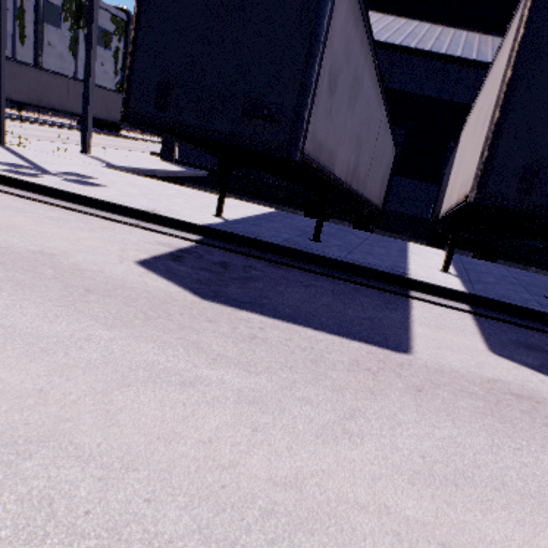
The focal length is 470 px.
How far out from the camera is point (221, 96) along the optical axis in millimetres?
6703

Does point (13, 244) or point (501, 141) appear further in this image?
point (13, 244)

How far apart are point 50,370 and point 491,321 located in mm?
6421

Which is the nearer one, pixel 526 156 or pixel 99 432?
pixel 99 432

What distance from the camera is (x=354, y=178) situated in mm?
11503

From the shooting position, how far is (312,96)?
642 centimetres

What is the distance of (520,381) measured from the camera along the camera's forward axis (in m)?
4.97

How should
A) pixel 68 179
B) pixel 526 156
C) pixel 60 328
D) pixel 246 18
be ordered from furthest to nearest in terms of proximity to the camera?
1. pixel 68 179
2. pixel 246 18
3. pixel 526 156
4. pixel 60 328

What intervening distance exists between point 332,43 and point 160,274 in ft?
12.9

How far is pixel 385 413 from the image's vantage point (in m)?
3.77

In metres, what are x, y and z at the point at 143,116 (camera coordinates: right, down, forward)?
(-1.74, -2.12, 7.06)

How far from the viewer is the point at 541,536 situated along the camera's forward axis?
8.33 feet

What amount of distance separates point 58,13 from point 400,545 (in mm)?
77429

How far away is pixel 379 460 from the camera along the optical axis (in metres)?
3.10

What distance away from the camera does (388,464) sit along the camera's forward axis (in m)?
3.06

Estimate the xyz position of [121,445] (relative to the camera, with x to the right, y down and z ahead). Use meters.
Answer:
(-0.90, 1.05, 2.91)

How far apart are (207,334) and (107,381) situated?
133cm

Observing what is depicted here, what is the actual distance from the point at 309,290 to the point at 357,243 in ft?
14.0

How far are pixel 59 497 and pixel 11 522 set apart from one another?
0.23 meters

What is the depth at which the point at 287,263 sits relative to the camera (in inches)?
332

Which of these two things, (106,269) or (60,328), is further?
(106,269)

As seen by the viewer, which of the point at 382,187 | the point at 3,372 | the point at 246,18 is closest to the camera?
the point at 3,372

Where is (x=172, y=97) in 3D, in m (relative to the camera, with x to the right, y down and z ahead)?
(-1.31, -2.35, 6.91)
